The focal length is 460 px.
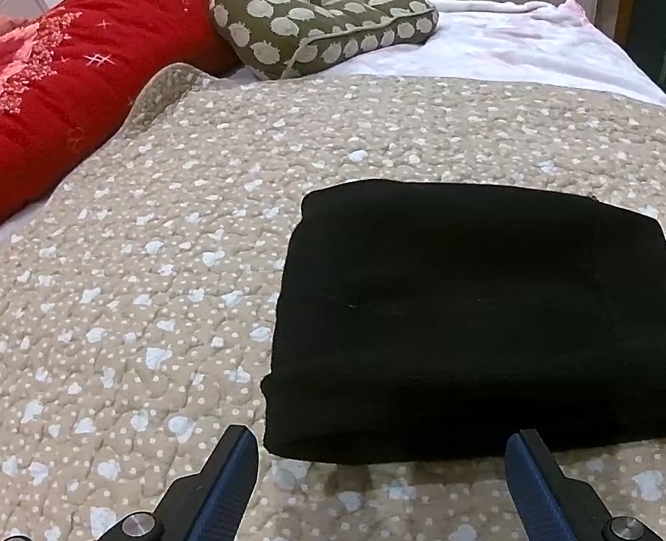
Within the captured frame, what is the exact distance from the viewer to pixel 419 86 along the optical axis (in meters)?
0.548

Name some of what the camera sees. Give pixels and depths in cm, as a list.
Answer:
- dotted beige quilt (101,316): 27.8 cm
- green cushion (318,22): 59.8 cm

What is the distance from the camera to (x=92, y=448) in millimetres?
203

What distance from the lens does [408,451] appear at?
0.576 ft

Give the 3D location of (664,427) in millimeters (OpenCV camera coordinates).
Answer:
(159, 72, 169)

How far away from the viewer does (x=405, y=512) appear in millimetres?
169

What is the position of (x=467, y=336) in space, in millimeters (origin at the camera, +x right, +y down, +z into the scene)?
(54, 26, 179)

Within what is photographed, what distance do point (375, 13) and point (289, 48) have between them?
228 millimetres

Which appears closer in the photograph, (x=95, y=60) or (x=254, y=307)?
(x=254, y=307)

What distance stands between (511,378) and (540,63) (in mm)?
698

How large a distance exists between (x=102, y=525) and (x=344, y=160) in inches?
12.96

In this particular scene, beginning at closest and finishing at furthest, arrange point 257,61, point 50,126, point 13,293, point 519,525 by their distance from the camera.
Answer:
1. point 519,525
2. point 13,293
3. point 50,126
4. point 257,61

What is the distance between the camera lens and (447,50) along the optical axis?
2.369ft

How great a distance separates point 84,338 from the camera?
0.261m

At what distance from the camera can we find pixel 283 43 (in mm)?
580

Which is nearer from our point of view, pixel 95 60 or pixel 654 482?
pixel 654 482

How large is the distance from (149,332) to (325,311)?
0.129 meters

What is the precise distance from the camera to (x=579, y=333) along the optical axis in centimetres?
17.8
